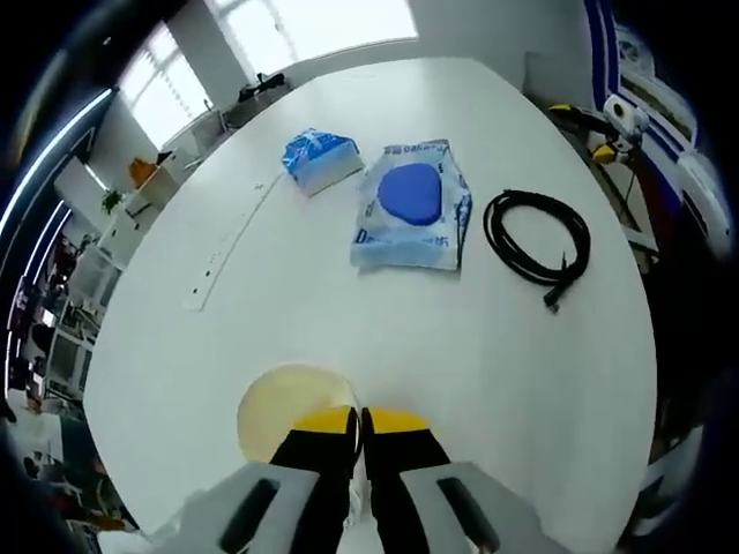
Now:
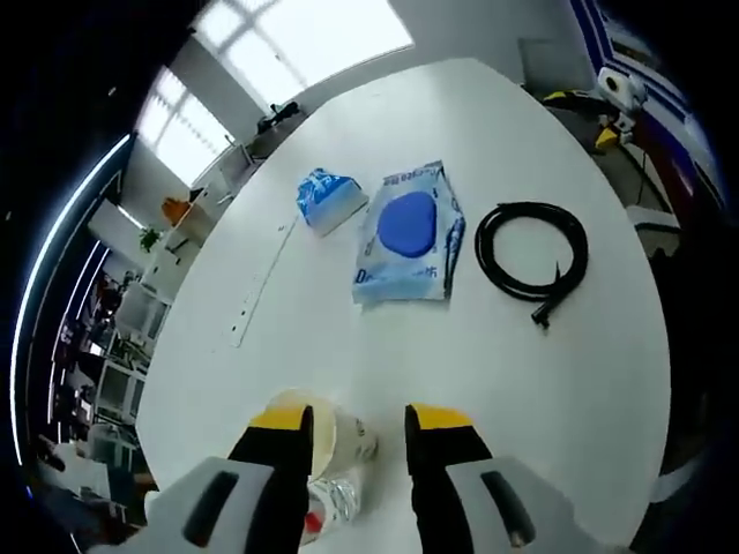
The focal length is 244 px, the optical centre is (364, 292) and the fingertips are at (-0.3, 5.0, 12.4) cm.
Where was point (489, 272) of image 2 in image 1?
[498, 251]
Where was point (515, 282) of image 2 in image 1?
[528, 261]
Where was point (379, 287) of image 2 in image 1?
[382, 250]
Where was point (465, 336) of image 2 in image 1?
[478, 311]
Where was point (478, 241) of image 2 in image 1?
[487, 220]
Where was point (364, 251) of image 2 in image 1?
[364, 211]
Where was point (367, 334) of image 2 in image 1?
[365, 301]
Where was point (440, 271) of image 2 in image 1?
[452, 242]
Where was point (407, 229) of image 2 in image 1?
[411, 197]
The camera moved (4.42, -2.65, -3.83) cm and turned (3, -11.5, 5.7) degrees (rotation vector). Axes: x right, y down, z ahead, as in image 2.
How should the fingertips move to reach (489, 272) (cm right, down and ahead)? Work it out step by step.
Same point in image 1: (498, 251)
Lens distortion: too large to triangulate
Depth by eye ≈ 22.0 cm
Right of the camera ≈ 12.4 cm
Down from the camera ≈ -2.0 cm
From the fingertips = (right, down, depth) − fingertips = (12.4, -2.0, 22.0) − (-0.3, 5.0, 12.4) = (12.7, -7.0, 9.6) cm
Would the fingertips close on that exact spot? no
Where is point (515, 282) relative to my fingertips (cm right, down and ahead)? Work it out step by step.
Same point in image 1: (528, 261)
Lens distortion: too large to triangulate
Depth by eye ≈ 19.5 cm
Right of the camera ≈ 14.1 cm
Down from the camera ≈ -1.0 cm
From the fingertips = (right, down, depth) − fingertips = (14.1, -1.0, 19.5) − (-0.3, 5.0, 12.4) = (14.4, -6.0, 7.1) cm
Would the fingertips close on that exact spot? no
